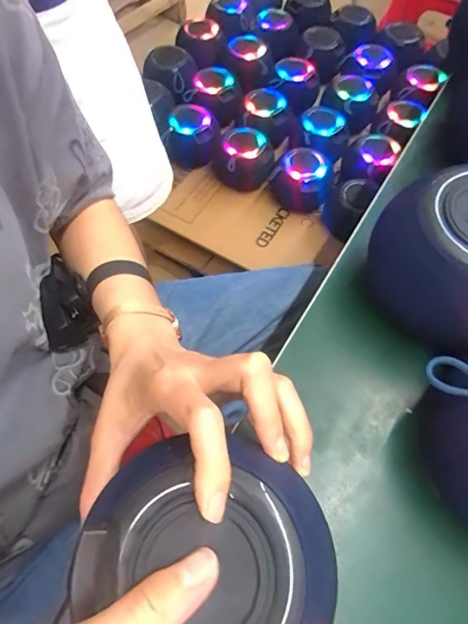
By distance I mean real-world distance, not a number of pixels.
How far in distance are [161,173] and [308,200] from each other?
34.2cm

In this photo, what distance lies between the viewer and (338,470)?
0.30 meters

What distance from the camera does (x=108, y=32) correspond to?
0.51m

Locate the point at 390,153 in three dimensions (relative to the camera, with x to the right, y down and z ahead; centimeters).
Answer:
(32.7, -33.2, 87.5)

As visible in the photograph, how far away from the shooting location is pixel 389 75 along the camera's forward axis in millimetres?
1062

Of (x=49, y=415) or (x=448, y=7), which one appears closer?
(x=49, y=415)

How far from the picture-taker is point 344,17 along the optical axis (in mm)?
1120

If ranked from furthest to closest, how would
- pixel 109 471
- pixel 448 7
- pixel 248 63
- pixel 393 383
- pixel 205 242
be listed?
pixel 448 7, pixel 248 63, pixel 205 242, pixel 393 383, pixel 109 471

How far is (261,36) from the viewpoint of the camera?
1055 mm

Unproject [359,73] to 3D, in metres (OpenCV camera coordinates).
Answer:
(0.297, -0.564, 0.988)

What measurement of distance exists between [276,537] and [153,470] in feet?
0.22

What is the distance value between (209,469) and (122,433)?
0.09 meters

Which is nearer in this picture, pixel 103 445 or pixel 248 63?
pixel 103 445

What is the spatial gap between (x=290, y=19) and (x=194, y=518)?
123.6cm

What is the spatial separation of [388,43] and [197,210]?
68.8cm

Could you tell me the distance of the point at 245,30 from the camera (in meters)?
1.10

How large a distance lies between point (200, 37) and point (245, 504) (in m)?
1.16

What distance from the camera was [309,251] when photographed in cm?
87.6

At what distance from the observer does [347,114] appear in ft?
3.08

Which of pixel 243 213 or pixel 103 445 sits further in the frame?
pixel 243 213

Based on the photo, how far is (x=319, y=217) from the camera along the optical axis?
0.89 metres

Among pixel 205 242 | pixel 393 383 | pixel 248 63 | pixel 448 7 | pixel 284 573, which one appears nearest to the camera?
pixel 284 573

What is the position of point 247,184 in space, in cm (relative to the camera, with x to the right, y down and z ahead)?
(3.0, -27.5, 90.4)
